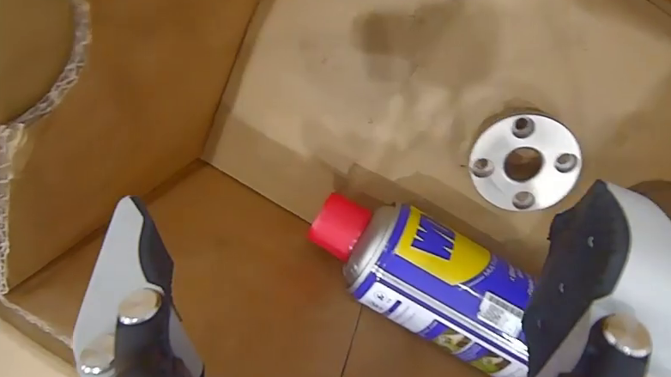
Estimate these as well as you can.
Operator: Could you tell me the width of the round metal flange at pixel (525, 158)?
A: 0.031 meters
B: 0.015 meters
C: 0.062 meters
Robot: C
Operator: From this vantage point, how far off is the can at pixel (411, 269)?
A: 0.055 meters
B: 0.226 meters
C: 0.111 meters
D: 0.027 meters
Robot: B
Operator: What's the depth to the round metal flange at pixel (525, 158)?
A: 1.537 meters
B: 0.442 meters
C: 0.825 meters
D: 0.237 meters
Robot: D
